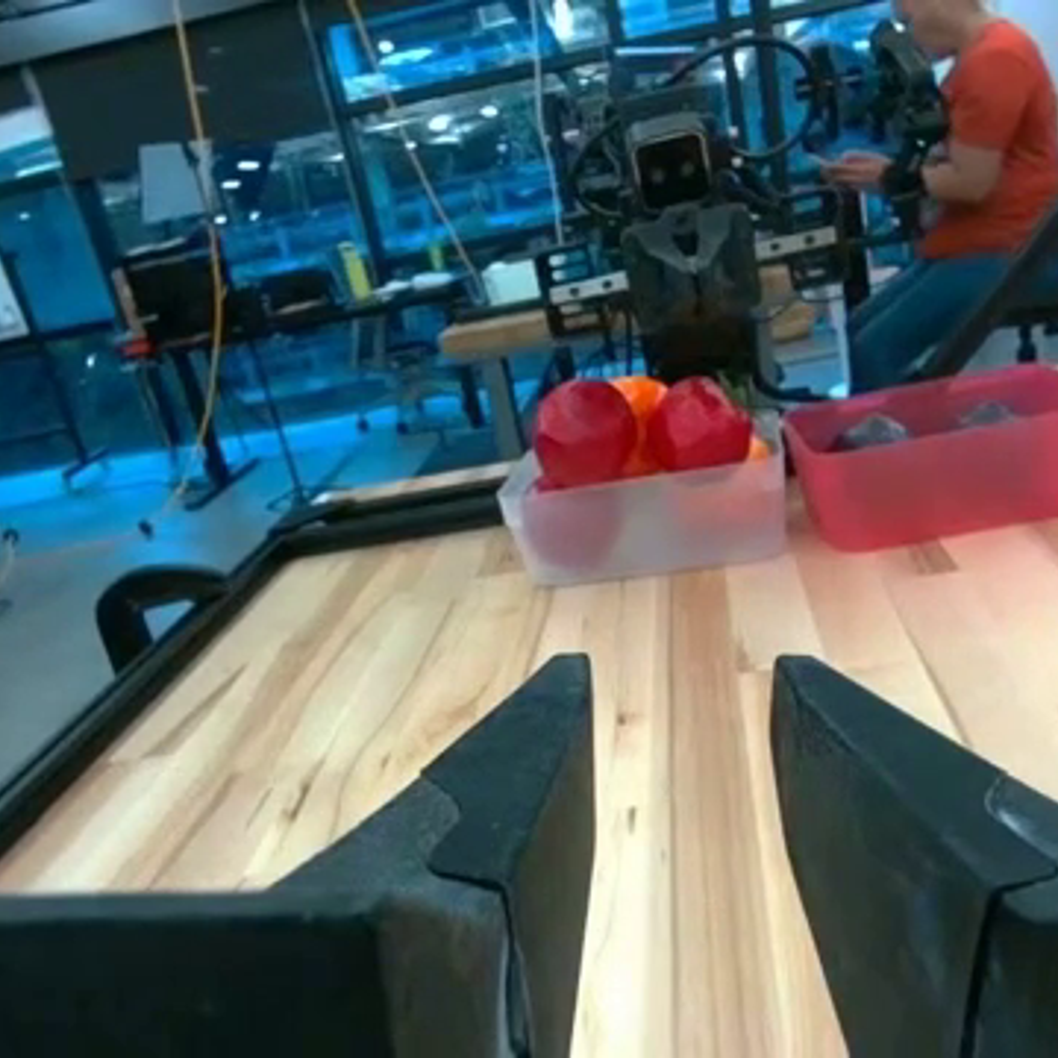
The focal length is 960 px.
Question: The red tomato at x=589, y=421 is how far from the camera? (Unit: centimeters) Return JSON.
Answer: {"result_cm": 58.0}

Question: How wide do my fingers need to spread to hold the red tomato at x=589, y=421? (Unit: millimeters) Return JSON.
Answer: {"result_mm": 62}

